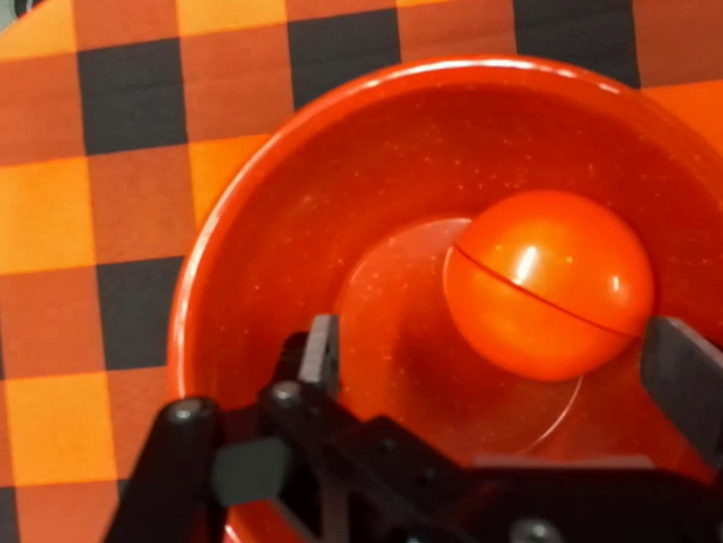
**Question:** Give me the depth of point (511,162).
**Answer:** 16.3 centimetres

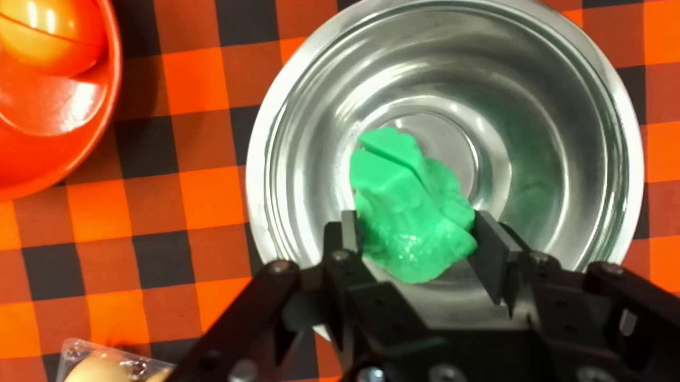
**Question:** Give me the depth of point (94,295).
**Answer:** 28.1 centimetres

